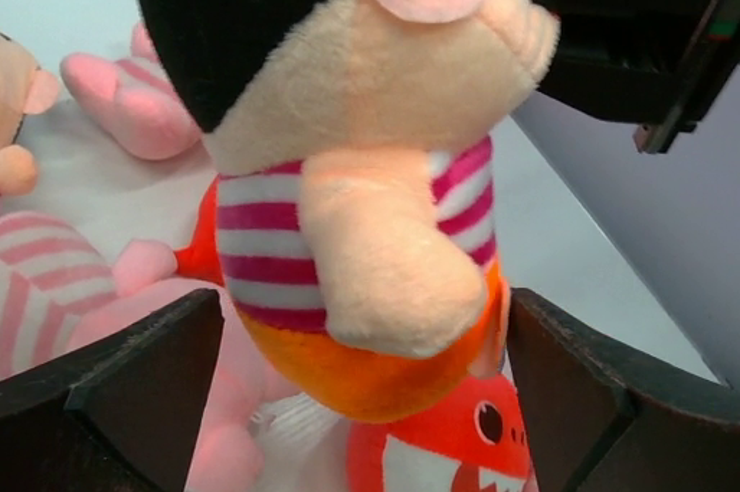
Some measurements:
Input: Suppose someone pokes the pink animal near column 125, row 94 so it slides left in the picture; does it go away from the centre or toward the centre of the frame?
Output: Away from the centre.
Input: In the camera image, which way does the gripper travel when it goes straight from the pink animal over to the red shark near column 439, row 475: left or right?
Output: Right.
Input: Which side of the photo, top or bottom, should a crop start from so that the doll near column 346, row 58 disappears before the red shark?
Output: Top.
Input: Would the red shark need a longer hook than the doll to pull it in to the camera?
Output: Yes.
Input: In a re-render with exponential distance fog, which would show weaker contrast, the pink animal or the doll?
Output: The pink animal.
